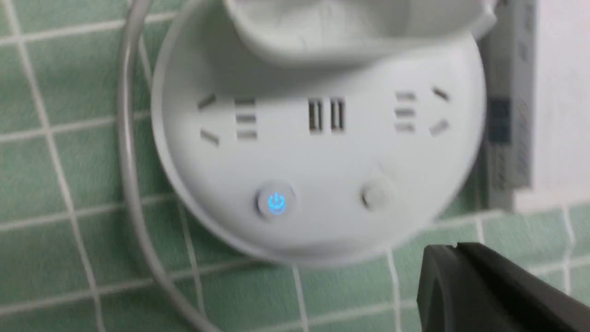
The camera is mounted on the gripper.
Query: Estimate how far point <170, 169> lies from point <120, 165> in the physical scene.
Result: 41 millimeters
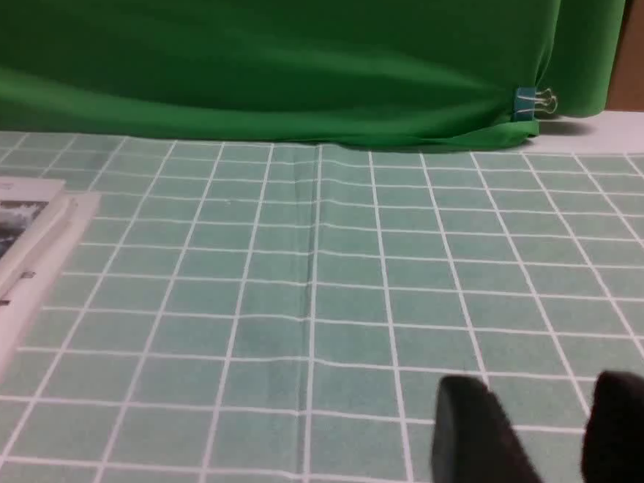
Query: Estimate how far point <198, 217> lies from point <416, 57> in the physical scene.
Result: 257 millimeters
